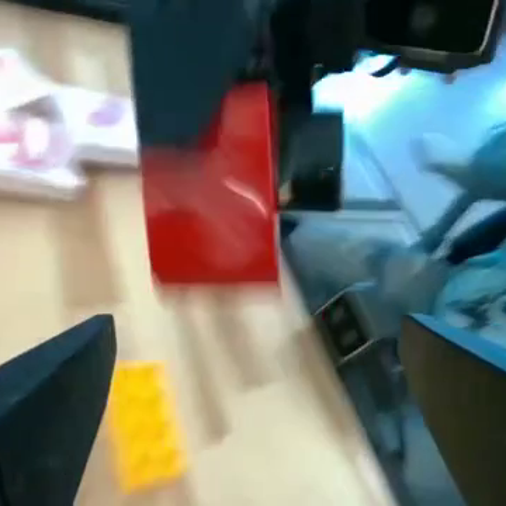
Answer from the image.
Distance and direction, both horizontal and vertical, from the gripper's aim to the red brick near column 214, row 197?
Left by 0.5 in and up by 1.3 in
Distance and direction, both horizontal and vertical, from the gripper's aim to the yellow brick near column 145, row 416?
Left by 2.1 in and down by 4.3 in
How far in front of the tool tip does the red brick near column 214, row 197 sit along the tool axis, ignoring sideways offset?
0.3 in
how much further forward from the jaw tips to the yellow brick near column 145, row 416
4.1 in
